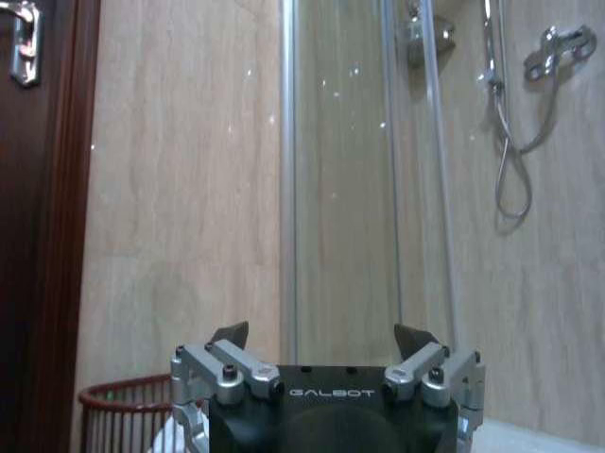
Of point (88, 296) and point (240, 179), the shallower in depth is point (88, 296).
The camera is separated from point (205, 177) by 71.7 centimetres.
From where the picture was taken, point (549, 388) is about 70.6 centimetres away.
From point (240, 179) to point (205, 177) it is 8.7 centimetres.
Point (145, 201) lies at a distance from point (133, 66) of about 21.8 centimetres.
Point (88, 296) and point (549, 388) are 99.1 centimetres apart.
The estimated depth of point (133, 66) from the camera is 64.7 centimetres.
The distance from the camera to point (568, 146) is 70.2 centimetres.
